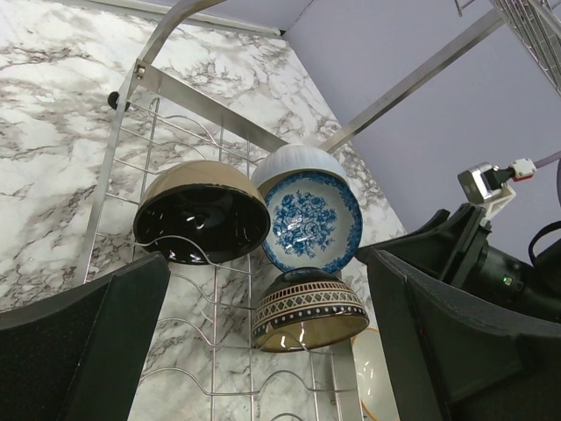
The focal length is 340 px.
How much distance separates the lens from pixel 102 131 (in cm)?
36.4

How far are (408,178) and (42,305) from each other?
2.622 ft

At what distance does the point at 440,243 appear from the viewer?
0.337 m

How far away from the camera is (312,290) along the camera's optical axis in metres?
0.297

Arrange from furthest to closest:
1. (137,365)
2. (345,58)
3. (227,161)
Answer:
(345,58) > (227,161) > (137,365)

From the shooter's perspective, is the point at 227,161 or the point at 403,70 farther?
the point at 403,70

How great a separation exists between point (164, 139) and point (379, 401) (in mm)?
432

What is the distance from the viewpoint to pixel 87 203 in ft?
1.048

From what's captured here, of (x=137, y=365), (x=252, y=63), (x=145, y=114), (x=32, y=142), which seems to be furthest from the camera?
(x=252, y=63)

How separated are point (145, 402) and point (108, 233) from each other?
152 mm

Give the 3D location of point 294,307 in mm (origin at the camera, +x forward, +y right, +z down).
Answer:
(288, 9, 77)

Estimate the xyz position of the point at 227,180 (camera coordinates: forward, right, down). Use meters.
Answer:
(0.263, -0.043, -0.027)

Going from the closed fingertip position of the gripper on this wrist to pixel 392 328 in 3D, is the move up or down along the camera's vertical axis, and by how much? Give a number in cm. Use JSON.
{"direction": "down", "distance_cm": 2.1}

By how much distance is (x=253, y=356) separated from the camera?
0.372 metres

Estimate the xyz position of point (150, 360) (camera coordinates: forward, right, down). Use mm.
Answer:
(298, -117, 127)

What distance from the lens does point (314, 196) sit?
0.413 meters

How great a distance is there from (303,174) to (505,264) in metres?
0.225

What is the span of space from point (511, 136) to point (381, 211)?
11.34 inches

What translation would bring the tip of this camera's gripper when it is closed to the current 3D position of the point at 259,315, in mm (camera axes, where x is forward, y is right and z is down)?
(160, -14, 72)

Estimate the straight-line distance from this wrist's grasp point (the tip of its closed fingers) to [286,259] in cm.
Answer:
23.9

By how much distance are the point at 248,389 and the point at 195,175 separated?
231mm

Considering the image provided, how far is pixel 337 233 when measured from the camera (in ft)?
1.321

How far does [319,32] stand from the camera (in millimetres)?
807

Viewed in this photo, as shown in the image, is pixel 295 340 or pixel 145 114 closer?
pixel 295 340

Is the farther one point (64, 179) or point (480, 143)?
point (480, 143)

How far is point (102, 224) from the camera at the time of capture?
323 mm

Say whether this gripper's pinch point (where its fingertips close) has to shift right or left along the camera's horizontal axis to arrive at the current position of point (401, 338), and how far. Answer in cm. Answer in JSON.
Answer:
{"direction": "right", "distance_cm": 4.5}
